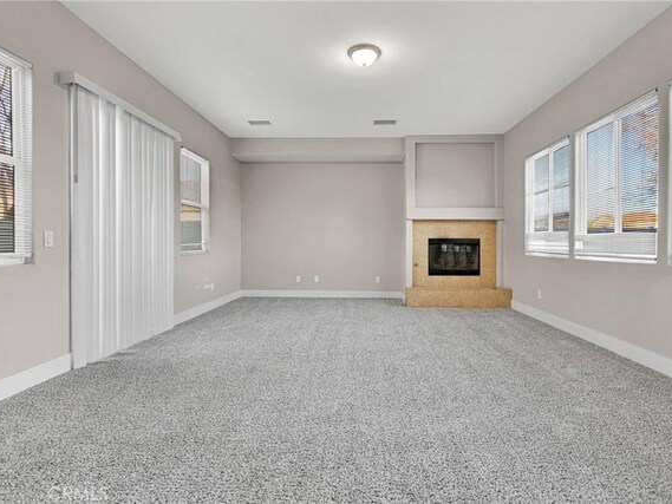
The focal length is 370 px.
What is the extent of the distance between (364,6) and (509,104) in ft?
9.82

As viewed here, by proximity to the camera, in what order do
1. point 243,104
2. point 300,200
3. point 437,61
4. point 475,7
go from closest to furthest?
point 475,7
point 437,61
point 243,104
point 300,200

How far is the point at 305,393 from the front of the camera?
2480mm

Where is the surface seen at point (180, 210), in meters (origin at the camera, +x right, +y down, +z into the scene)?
(-2.07, -0.55, 4.90)

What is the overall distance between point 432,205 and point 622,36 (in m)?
3.63

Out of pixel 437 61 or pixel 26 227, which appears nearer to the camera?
pixel 26 227

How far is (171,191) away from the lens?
14.9 feet

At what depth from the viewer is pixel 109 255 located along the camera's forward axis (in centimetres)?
343

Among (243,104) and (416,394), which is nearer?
(416,394)

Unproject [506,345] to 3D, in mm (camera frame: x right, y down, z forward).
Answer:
(1734, 950, 3682)

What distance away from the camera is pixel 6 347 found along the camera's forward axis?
8.13 feet

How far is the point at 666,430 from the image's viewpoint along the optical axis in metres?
1.94

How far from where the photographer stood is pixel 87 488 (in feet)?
4.94

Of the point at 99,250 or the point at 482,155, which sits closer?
the point at 99,250

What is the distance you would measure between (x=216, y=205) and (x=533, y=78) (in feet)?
16.1

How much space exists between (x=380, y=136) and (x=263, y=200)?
2.63 m

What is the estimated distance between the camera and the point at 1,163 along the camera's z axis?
99.2 inches

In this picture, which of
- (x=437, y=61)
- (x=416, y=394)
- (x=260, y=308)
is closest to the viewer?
(x=416, y=394)

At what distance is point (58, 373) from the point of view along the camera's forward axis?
288 cm

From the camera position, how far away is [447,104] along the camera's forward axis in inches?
198

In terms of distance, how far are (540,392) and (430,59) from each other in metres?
3.26

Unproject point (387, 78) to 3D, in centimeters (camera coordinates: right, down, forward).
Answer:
(61, -202, 423)

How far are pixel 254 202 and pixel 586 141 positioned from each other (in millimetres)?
5597
